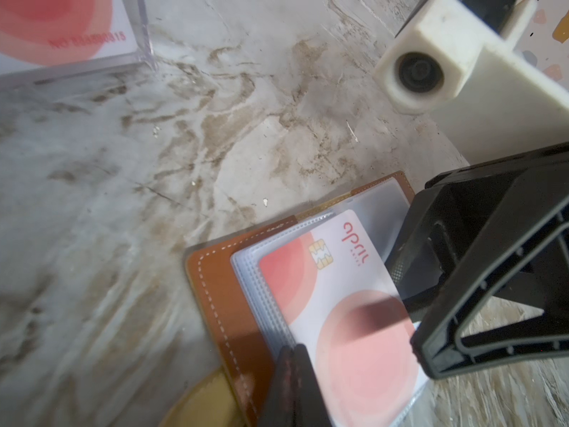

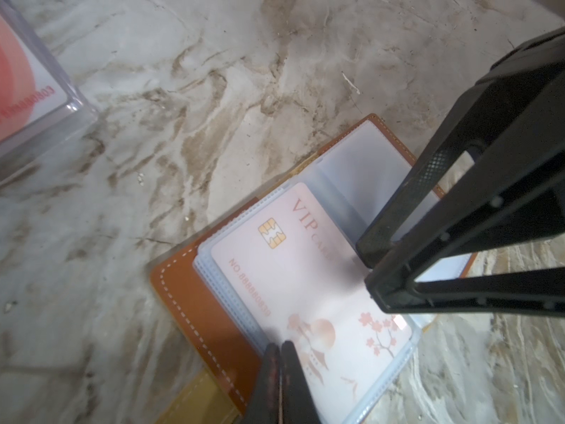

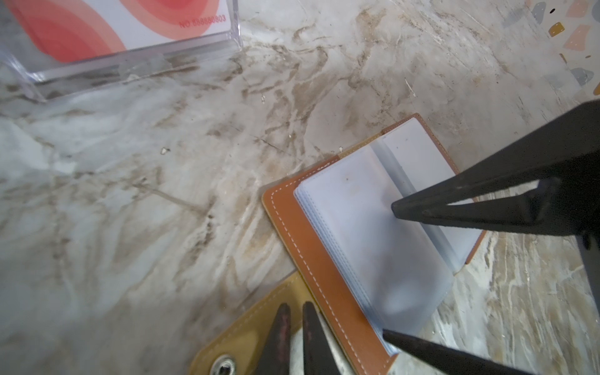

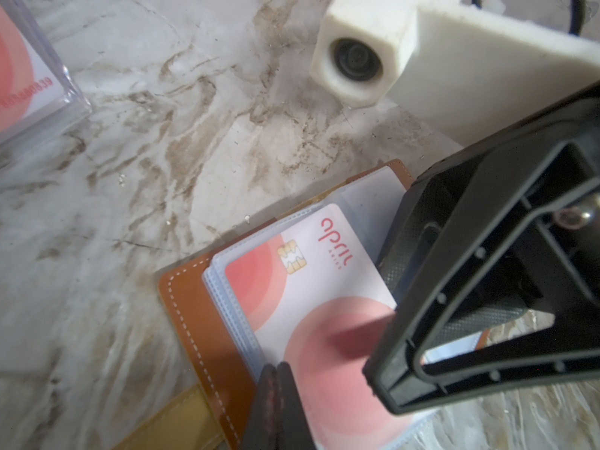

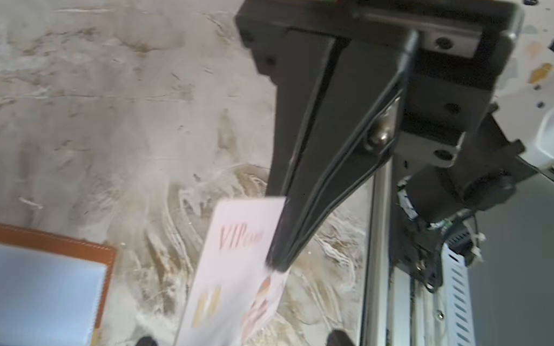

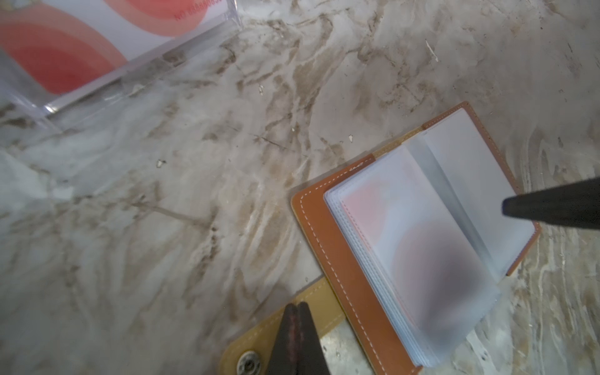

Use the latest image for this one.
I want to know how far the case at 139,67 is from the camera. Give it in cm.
9.9 cm
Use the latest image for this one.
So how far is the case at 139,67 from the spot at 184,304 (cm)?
10.3 cm
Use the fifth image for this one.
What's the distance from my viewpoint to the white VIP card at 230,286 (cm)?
10.8 cm
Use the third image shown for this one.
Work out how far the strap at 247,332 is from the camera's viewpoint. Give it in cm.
9.2 cm
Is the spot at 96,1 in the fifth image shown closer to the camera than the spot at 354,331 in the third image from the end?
No
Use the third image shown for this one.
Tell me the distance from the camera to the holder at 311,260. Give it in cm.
10.8 cm
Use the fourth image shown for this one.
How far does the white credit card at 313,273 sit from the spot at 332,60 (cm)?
7.9 cm
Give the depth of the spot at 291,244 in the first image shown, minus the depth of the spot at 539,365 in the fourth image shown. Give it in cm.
3.1 cm
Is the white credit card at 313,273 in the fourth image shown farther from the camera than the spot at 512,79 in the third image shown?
No
